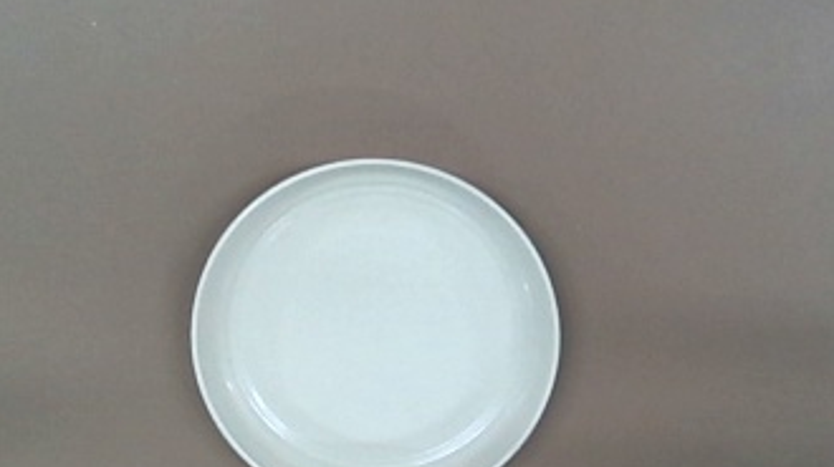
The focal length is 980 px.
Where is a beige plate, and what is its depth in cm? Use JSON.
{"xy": [375, 334], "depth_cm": 54.7}
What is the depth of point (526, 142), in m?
0.529
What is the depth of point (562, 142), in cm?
52.9
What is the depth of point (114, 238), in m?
0.536
